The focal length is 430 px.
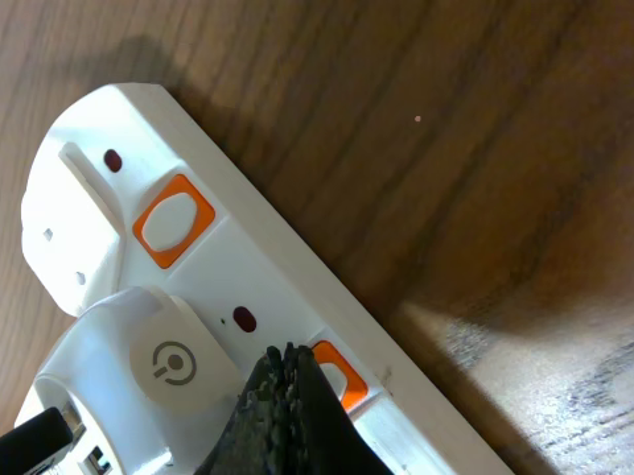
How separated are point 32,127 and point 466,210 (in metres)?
0.169

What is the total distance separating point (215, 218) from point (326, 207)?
29mm

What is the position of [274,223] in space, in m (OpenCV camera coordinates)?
(-0.011, -0.004, 0.112)

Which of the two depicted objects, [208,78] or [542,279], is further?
[208,78]

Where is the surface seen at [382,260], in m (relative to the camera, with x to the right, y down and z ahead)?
(0.016, 0.006, 0.110)

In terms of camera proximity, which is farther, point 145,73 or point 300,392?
point 145,73

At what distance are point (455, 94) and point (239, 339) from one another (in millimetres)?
73

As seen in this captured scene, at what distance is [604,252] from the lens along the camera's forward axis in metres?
0.089

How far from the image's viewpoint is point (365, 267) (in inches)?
4.43

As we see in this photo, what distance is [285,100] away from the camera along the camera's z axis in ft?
0.362

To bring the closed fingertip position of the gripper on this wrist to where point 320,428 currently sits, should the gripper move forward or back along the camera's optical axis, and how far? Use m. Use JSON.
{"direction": "back", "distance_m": 0.031}

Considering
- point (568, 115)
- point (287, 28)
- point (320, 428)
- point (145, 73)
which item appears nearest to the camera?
point (320, 428)

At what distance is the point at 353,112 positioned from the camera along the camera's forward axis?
103mm

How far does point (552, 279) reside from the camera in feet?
0.308

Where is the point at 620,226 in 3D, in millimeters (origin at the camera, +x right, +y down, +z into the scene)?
(57, -2, 86)

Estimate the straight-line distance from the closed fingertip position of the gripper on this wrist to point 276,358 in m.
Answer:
0.008

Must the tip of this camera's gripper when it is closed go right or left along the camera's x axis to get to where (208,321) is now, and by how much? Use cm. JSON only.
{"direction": "left", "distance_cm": 1.7}

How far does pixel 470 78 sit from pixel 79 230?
10.6 centimetres

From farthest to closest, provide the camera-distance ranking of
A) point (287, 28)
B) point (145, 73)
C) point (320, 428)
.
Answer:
point (145, 73)
point (287, 28)
point (320, 428)

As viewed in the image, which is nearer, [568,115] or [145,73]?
[568,115]

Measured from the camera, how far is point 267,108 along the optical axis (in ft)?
0.372

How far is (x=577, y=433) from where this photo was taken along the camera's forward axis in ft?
0.327

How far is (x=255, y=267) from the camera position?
0.102m

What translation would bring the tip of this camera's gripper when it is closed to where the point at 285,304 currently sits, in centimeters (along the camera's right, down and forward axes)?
(0.2, -1.9, 0.7)

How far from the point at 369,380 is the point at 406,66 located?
0.230ft

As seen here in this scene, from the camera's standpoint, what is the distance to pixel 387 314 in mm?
113

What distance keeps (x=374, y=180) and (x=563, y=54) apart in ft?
0.143
